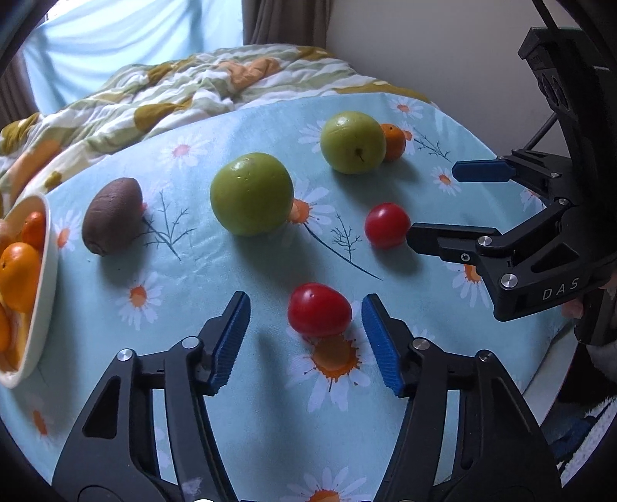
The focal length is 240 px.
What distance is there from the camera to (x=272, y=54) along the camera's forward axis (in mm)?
697

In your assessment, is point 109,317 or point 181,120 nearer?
point 109,317

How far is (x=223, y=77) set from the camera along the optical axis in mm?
537

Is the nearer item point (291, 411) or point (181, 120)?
point (291, 411)

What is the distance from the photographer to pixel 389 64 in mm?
723

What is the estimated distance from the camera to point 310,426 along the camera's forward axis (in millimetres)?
100

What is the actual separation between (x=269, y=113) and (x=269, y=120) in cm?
1.5

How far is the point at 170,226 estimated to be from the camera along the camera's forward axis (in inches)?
6.04

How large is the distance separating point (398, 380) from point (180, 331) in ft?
0.393

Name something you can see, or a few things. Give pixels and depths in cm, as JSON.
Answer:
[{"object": "apples", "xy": [252, 193], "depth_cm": 12.4}, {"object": "kiwi", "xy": [113, 221], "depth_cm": 11.9}]

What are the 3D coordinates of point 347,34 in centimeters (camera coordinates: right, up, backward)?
(18.9, 95.6, -81.4)

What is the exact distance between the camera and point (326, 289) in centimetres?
12.1

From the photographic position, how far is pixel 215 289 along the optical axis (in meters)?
0.136

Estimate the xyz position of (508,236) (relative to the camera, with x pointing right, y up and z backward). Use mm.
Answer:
(91, 0, -80)

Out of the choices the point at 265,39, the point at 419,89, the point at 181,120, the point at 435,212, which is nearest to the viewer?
the point at 435,212

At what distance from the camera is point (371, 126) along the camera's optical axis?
0.163 meters

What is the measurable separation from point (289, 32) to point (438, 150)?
1241 millimetres

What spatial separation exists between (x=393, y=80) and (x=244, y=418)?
1.040 meters
